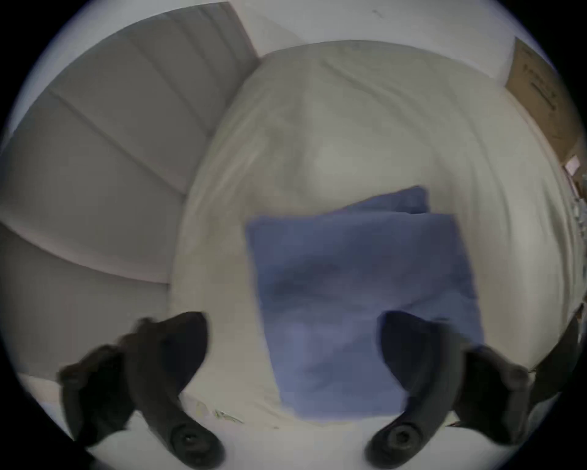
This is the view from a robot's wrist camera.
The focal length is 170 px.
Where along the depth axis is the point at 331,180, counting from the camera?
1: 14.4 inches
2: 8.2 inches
2
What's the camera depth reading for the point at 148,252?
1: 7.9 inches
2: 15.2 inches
1
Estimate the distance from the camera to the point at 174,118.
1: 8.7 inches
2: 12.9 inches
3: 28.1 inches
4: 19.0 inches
1
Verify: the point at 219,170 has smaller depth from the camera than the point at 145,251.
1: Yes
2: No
2
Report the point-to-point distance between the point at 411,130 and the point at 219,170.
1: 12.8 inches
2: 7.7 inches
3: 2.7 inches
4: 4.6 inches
1
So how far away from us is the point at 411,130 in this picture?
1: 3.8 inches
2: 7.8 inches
2
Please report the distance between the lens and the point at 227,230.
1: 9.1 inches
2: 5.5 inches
1
